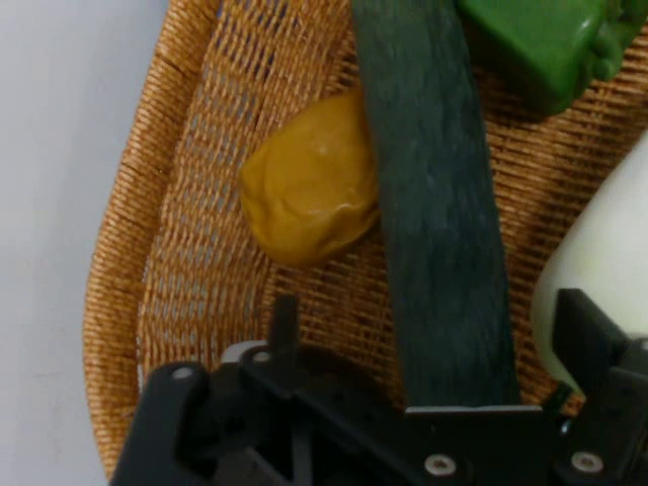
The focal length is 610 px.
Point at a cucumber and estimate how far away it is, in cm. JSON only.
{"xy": [429, 203], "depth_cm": 18.6}
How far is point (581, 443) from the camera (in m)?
0.100
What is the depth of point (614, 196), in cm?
20.6
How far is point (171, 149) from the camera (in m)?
0.260
